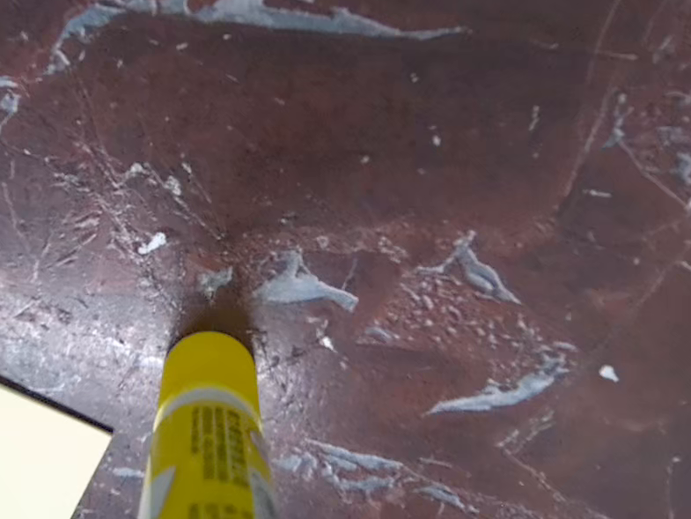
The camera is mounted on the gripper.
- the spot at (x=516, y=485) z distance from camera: 190 millimeters
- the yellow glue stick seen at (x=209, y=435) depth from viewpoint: 110 millimeters
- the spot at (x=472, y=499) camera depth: 189 millimeters
